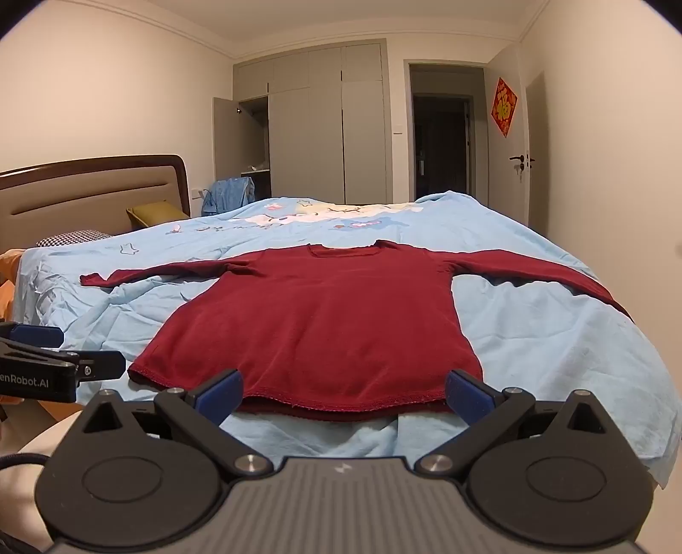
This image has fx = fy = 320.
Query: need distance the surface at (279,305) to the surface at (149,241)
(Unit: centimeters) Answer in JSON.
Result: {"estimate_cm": 93.6}
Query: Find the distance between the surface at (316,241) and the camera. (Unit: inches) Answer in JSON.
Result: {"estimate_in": 34.9}
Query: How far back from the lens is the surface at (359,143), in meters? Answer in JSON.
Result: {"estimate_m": 2.964}
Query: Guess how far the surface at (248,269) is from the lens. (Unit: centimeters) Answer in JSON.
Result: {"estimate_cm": 59.8}
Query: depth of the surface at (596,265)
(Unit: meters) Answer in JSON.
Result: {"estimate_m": 1.607}
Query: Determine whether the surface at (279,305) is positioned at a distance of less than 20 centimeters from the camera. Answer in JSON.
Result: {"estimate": false}
